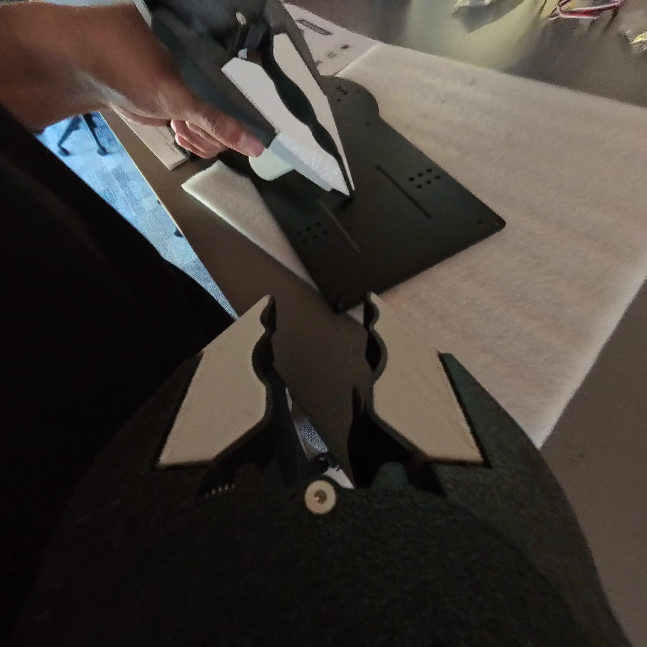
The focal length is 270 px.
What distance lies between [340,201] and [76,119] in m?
3.404

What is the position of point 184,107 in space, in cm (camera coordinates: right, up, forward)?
(-8.9, 13.8, 17.3)

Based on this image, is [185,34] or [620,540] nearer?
[620,540]

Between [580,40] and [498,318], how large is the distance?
33.3 centimetres

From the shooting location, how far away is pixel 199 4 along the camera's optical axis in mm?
139

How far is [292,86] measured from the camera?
0.573 feet

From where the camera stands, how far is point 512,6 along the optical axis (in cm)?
31.2

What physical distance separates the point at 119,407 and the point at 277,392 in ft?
0.244

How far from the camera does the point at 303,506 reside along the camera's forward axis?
50 mm

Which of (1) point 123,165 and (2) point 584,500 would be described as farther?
(1) point 123,165

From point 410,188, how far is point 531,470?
0.651 ft

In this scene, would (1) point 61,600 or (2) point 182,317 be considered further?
(2) point 182,317

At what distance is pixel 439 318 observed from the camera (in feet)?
0.527

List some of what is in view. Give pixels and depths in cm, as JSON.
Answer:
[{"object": "white sheet", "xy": [164, 147], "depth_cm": 27.7}, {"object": "plate", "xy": [402, 245], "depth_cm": 18.4}, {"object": "foam sheet", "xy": [507, 280], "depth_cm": 16.6}, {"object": "brown table", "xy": [245, 262], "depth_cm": 20.1}]

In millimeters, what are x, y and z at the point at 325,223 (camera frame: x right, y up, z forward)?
(2, 74, 201)

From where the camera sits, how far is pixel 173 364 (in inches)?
5.74

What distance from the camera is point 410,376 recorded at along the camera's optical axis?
8.4 centimetres

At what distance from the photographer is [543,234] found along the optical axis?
0.577ft
